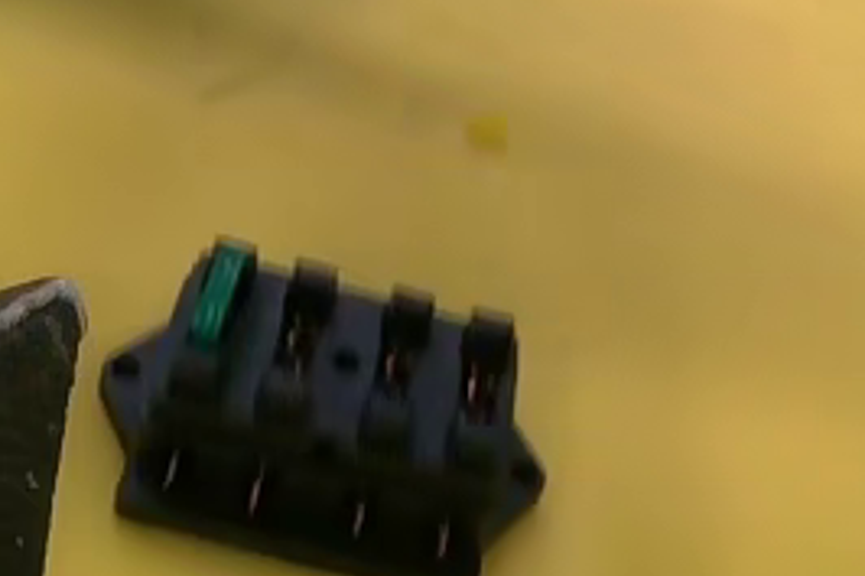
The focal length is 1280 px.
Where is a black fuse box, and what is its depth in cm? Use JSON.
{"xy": [320, 424], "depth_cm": 21.1}
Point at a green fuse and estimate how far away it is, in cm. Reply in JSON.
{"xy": [232, 261], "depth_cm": 21.8}
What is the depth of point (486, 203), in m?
0.291
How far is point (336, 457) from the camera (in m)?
0.211
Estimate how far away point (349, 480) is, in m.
0.215
